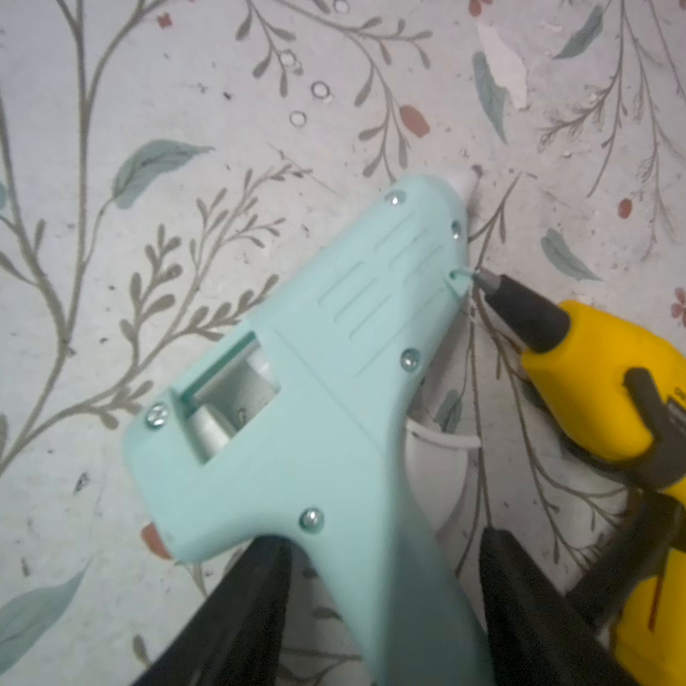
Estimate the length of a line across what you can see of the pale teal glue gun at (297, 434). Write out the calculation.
True span ≈ 7.0 cm
Opposite edges: (125, 440), (429, 430)
Span in the image = sqrt((429 - 125)^2 + (440 - 430)^2) = 304 px
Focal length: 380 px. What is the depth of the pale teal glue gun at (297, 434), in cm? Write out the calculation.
Depth = focal length * true span / span in the image = 380 * 7.0 / 304 = 8.8 cm
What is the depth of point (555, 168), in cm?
14.0
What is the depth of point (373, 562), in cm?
8.1
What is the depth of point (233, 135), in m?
0.112
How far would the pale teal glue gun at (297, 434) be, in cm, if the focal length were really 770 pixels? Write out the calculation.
Depth = focal length * true span / span in the image = 770 * 7.0 / 304 = 17.7 cm
